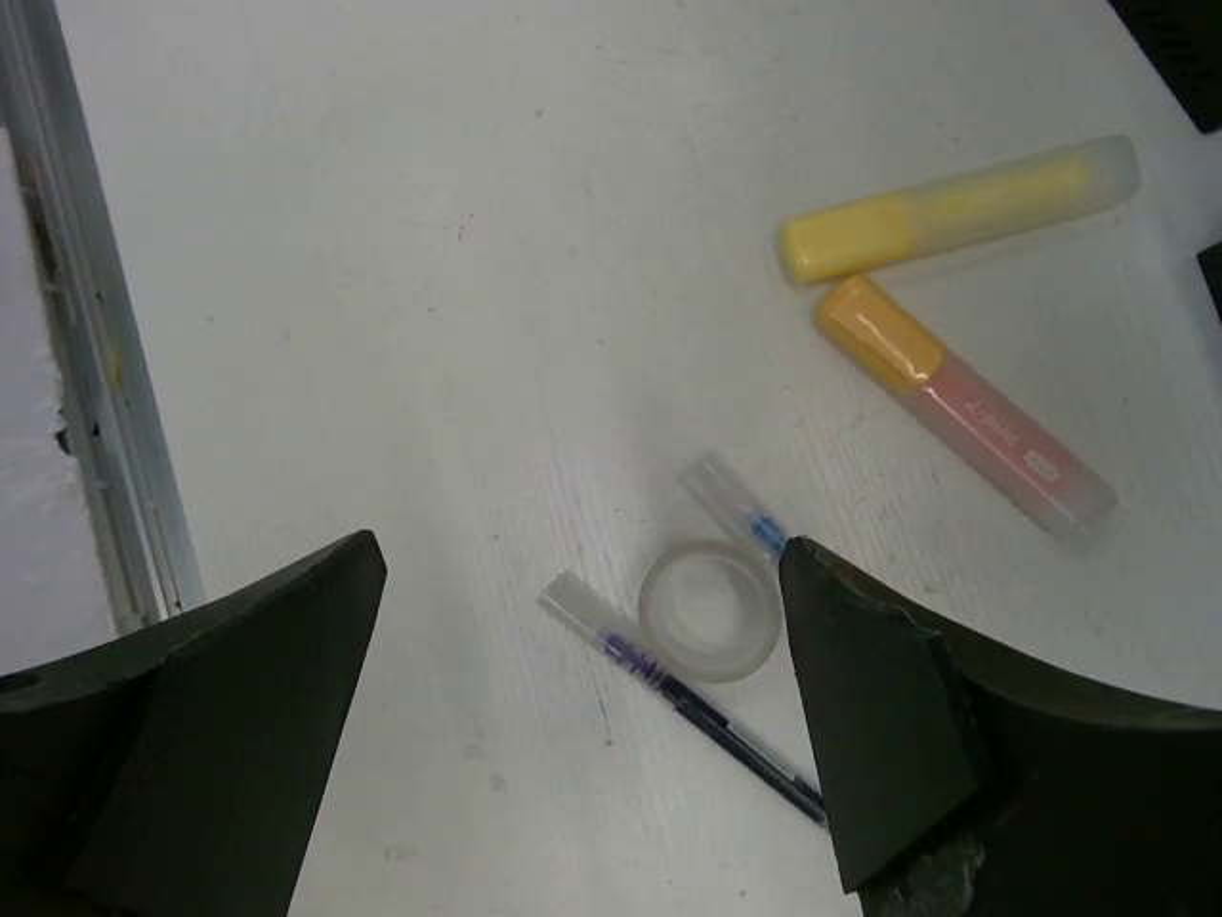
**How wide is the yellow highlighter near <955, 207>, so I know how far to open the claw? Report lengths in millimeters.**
23 millimeters

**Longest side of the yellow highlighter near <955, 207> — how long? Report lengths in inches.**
I'd guess 4.7 inches.

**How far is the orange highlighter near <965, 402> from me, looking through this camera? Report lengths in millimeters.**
About 252 millimeters.

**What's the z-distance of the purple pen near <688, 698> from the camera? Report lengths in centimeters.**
Around 27.6 centimeters.

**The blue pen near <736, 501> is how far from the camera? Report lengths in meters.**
Maybe 0.279 meters.

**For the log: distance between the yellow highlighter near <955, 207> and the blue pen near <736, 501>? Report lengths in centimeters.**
Somewhere around 12.6 centimeters.

